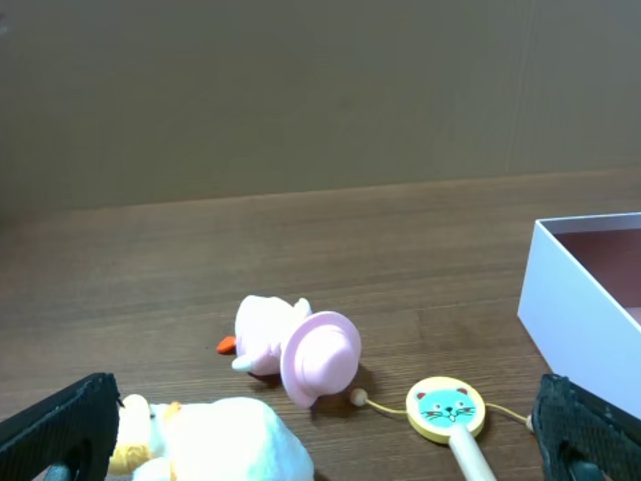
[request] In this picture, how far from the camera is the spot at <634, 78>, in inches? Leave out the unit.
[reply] 21.7
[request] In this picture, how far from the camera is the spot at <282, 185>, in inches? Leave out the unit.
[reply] 24.5
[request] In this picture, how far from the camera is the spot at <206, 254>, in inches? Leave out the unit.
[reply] 19.5
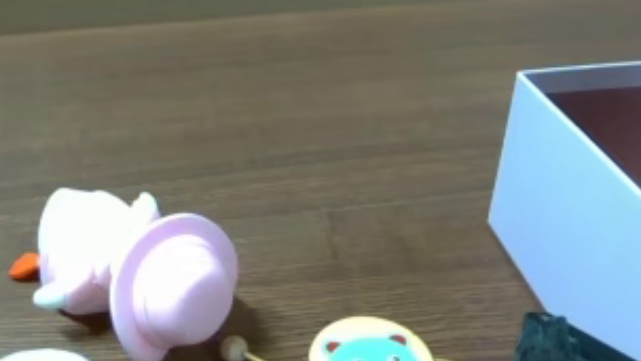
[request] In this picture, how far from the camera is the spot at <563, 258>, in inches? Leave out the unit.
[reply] 12.9
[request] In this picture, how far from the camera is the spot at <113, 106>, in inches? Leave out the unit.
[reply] 18.8
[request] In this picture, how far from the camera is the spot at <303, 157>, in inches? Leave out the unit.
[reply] 17.2
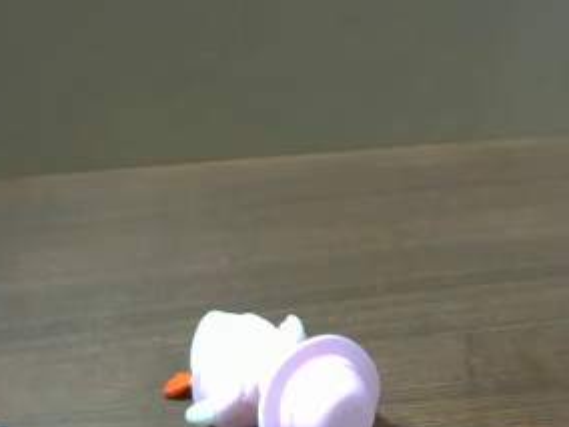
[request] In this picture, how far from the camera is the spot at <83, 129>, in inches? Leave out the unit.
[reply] 24.6
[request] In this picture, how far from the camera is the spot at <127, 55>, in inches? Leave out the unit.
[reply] 23.2
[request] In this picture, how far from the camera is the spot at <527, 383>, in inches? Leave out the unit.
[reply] 13.1
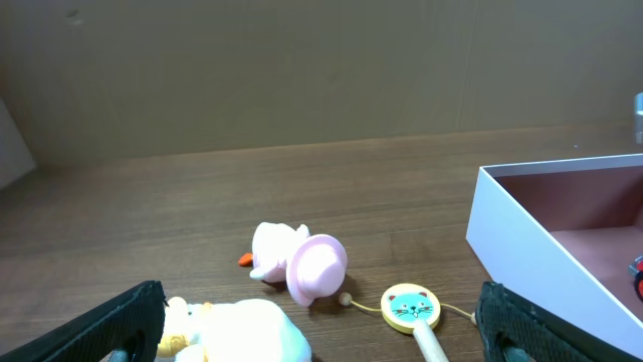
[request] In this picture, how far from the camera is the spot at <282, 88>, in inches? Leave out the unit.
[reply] 22.5
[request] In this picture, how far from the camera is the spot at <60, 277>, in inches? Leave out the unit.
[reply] 14.1
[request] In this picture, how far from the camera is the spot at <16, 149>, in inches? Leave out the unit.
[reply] 23.2
